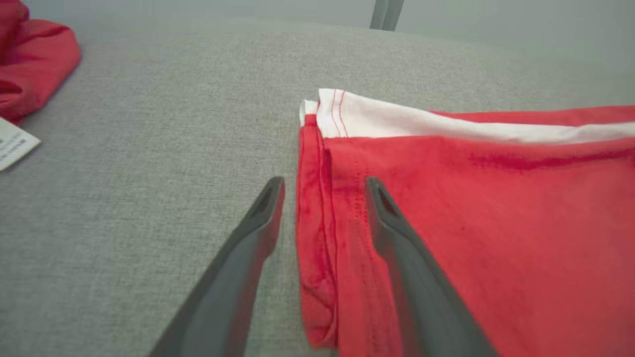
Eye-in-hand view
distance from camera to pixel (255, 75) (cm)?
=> 19.5 cm
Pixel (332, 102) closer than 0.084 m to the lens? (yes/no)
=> no
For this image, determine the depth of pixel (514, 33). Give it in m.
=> 0.591 m
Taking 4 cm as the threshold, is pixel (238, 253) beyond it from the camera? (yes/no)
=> yes
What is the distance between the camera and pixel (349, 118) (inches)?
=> 6.4 in
